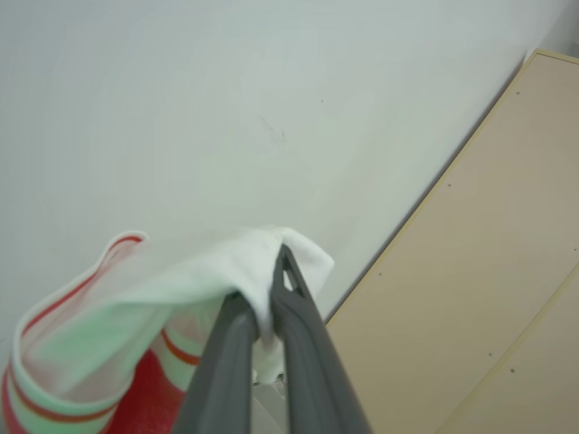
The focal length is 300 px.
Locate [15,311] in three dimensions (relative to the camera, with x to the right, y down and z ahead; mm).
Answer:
(-365, 128, 355)

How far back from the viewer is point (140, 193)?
40.0 cm

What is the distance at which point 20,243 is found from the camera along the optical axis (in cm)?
31.9

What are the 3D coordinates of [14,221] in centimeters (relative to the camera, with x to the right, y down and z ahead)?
(-31.4, 0.6, 30.3)

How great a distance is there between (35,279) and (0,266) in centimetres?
4.8

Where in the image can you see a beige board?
(506, 272)

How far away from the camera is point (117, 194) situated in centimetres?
37.8

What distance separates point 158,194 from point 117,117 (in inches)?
5.06

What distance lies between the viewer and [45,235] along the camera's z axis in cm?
33.6

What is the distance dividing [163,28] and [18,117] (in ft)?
0.585

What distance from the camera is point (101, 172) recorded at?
0.348m

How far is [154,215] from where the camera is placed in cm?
43.5

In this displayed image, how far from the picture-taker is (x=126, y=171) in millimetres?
370

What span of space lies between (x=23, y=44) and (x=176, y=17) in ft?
0.513

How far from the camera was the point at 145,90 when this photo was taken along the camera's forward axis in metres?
0.334

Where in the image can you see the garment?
(235, 272)
